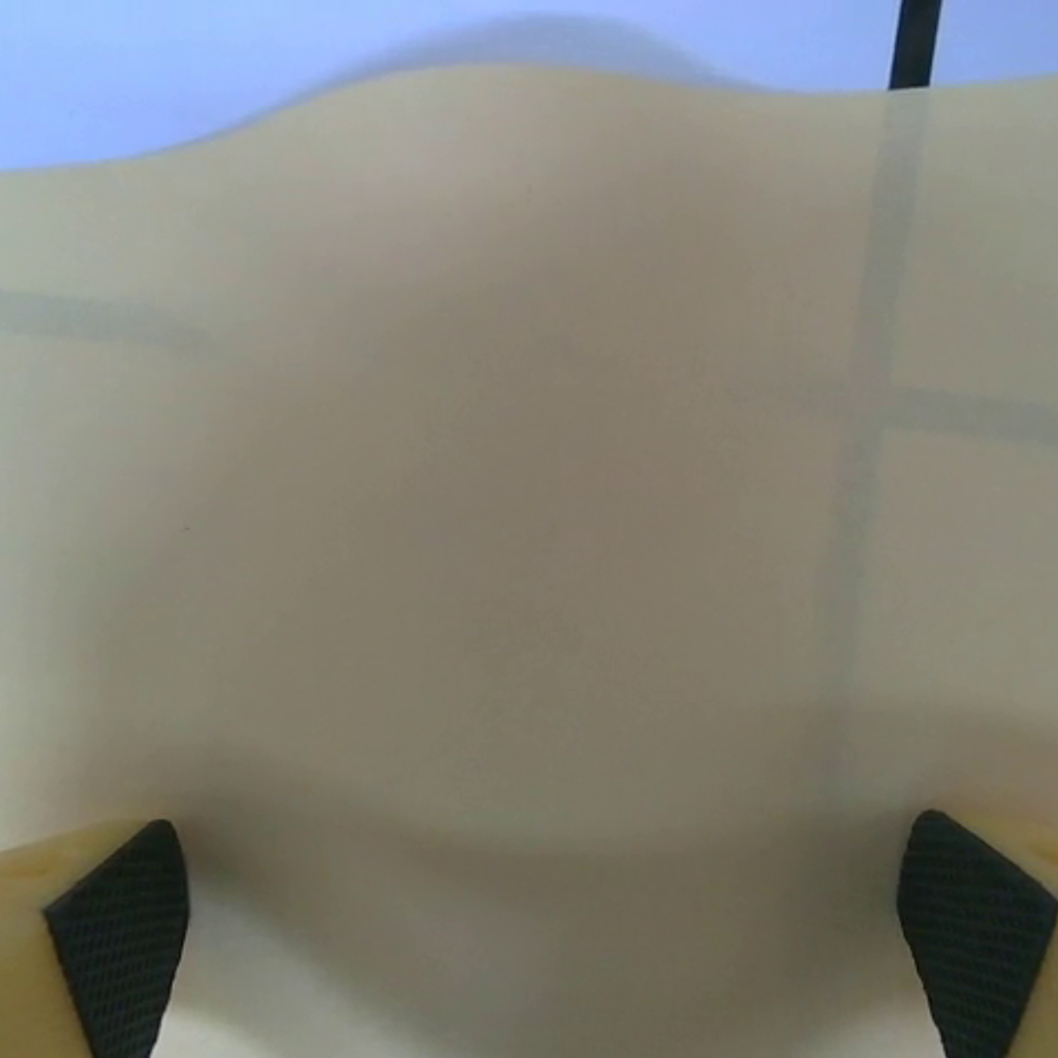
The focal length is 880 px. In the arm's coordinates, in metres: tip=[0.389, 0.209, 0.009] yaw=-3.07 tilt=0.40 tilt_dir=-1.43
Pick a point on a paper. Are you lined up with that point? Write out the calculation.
Paper: pixel (526, 555)
Where the gripper would land: (544, 860)
Gap right in the picture ~ -0.002 m
Gap up in the picture ~ 0.033 m
Picture right, in the arm's axes = (cos(yaw), sin(yaw)) = (cos(-3.07), sin(-3.07)) = (-0.997, -0.072)
Picture up, in the arm's axes = (-sin(yaw), cos(yaw)) = (0.072, -0.997)
Move = gap right * picture right + gap up * picture up = -0.002 * (-0.997, -0.072) + 0.033 * (0.072, -0.997) = (0.004, -0.033) m
Target = tip + move = (0.389, 0.209) + (0.004, -0.033) = (0.393, 0.176) m
Distance to move = sqrt(0.004**2 + (-0.033)**2) = 0.033 m
Lined up (within 0.02 m)? 0.033 >= 0.02, so no
